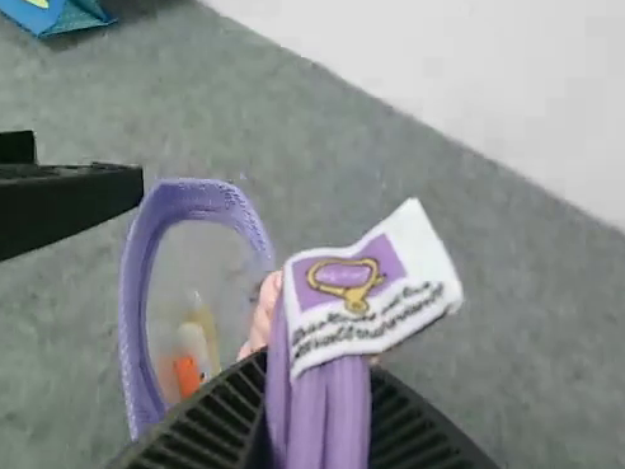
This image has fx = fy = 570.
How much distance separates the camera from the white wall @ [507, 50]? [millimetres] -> Approximately 445 millimeters
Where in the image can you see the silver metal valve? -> Silver metal valve not found
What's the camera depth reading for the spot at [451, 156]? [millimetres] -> Approximately 503 millimeters
